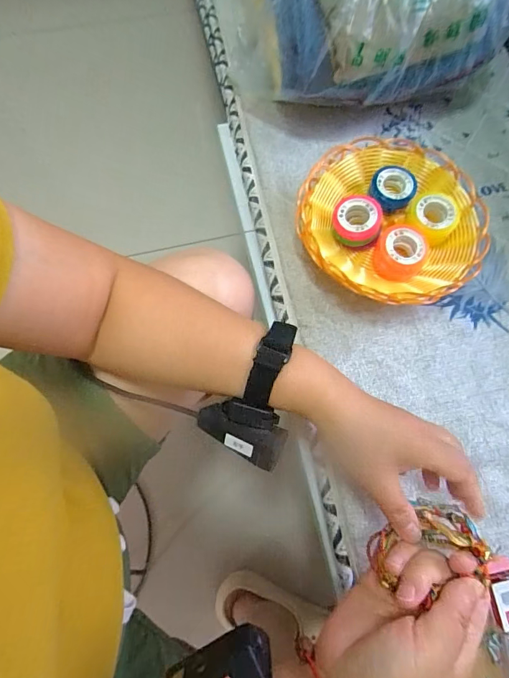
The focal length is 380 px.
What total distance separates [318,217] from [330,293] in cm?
8.5

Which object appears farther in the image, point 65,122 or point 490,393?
point 65,122

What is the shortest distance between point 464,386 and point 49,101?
1.775 metres

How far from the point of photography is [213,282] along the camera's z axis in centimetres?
37.6

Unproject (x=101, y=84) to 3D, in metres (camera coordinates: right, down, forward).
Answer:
(-0.575, -0.964, 1.438)

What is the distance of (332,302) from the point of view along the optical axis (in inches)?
16.75

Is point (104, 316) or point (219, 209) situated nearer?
point (104, 316)

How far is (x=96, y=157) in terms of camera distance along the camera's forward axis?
1663mm

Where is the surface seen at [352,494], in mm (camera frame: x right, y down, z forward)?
(94, 148, 371)

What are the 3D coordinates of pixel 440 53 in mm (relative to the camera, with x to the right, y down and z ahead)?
(208, -322, 409)

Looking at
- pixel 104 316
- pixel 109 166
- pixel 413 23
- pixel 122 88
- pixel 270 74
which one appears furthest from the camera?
pixel 109 166

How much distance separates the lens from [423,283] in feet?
1.273

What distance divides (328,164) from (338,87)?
3.45 inches

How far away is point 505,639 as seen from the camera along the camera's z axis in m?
0.332

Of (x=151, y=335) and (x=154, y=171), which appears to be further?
(x=154, y=171)

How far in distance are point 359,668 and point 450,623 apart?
6.1 cm

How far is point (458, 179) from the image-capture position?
410 mm

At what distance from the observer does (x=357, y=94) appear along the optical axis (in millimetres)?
436

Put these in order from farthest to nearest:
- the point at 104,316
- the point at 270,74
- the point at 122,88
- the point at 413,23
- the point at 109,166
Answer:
the point at 109,166 → the point at 122,88 → the point at 270,74 → the point at 413,23 → the point at 104,316

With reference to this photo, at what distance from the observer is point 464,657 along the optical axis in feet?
0.761

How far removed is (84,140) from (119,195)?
0.824 ft

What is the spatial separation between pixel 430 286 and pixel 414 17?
0.874 ft

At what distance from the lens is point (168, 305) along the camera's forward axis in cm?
30.1
